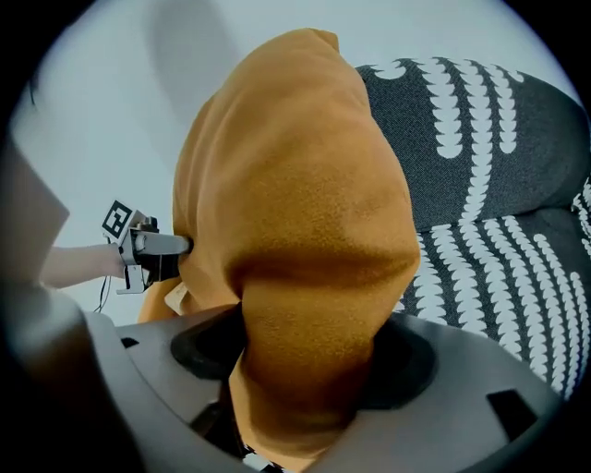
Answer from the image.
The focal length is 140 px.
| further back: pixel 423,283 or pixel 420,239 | pixel 420,239 |
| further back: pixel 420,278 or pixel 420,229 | pixel 420,229 |
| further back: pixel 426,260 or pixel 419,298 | pixel 426,260 |
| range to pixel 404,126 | 13.5 cm |
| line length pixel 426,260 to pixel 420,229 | 7.6 cm |
